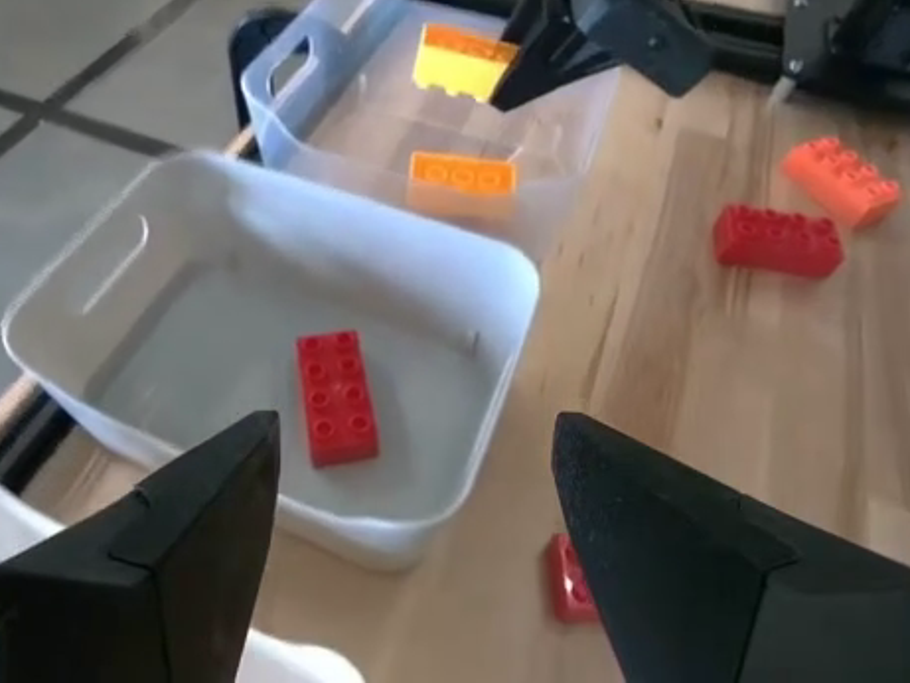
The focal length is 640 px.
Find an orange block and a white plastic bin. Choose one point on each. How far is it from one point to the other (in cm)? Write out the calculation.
Orange block: at (841, 180), depth ≈ 39.6 cm
White plastic bin: at (350, 117), depth ≈ 45.5 cm
Difference in the image plane ≈ 31.5 cm
Depth difference = 45.5 - 39.6 = 5.9 cm
Total distance = sqrt(difference in the image plane^2 + depth difference^2) = sqrt(31.5^2 + 5.9^2) = 32.0 cm
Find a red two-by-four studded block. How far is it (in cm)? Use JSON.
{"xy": [565, 595], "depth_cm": 25.5}
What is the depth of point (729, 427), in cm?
31.4
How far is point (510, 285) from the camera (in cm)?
28.0
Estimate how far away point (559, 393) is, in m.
0.325
